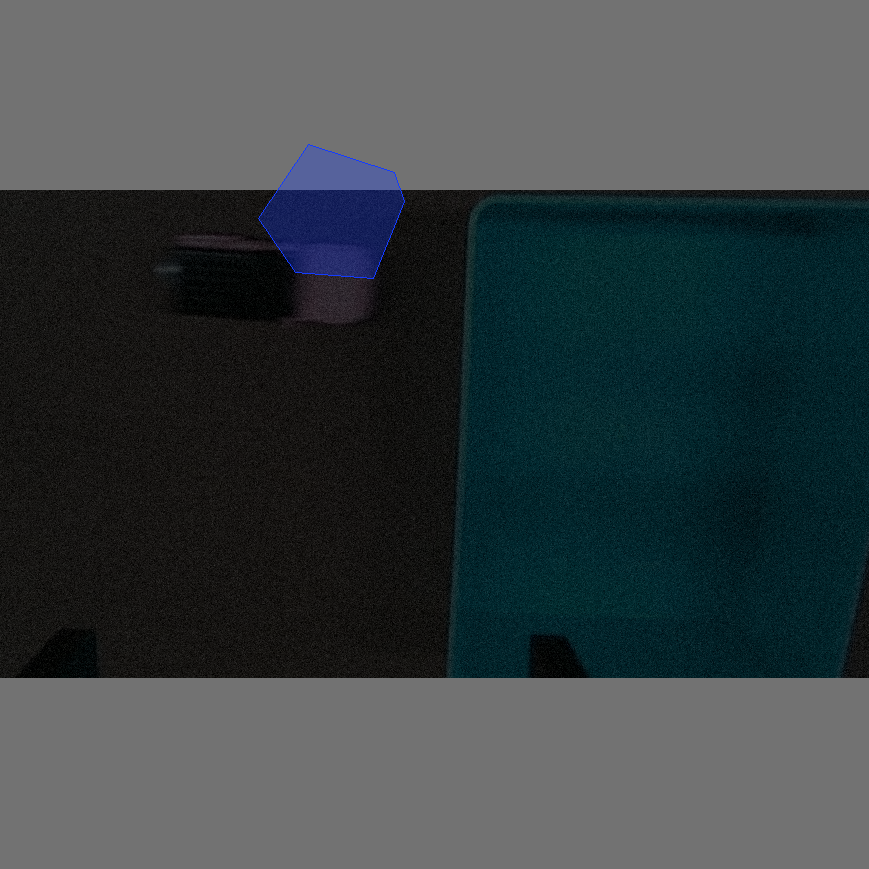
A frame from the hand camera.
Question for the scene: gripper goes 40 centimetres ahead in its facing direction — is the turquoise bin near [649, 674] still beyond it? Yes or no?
no

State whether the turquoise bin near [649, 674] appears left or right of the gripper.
right

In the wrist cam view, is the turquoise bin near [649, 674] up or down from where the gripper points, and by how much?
down by 16.5 centimetres

